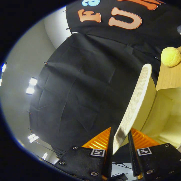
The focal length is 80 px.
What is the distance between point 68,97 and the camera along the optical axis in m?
0.80

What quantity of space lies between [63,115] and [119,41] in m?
1.16

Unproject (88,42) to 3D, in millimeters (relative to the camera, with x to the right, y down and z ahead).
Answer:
(-83, -686, 903)

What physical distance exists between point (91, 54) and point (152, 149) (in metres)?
1.02

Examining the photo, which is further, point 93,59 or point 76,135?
point 93,59

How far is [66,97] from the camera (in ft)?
2.65

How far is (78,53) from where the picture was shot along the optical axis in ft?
3.00

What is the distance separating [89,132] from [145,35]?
127.1 centimetres

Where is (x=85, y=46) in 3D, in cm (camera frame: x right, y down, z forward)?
(-11.5, -64.6, 92.4)

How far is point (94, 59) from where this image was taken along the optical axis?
883mm

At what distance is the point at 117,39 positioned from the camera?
0.82 metres

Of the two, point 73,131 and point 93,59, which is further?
point 93,59

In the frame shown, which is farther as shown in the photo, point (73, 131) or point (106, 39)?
point (106, 39)

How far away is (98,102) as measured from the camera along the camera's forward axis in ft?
2.56

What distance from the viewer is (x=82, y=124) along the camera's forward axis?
74.8 cm

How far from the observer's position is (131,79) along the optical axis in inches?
31.73

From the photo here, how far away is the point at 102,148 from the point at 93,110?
70.4cm

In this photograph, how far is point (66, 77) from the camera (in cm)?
84.7

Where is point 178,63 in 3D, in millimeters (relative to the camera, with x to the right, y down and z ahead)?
(536, -227, 275)

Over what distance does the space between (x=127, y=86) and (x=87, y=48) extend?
0.75m

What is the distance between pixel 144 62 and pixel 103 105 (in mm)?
746
